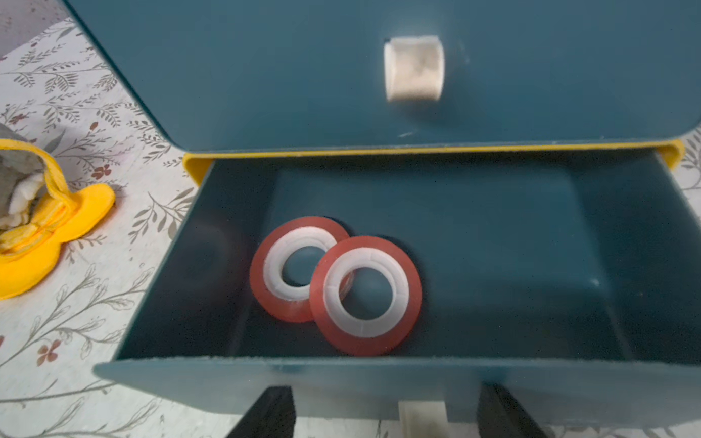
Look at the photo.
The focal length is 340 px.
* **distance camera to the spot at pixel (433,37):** 9 centimetres.
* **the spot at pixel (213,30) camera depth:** 10 centimetres.
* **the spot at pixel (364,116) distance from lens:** 11 centimetres.
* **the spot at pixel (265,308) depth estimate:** 17 centimetres.
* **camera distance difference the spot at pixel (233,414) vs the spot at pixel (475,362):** 7 centimetres.
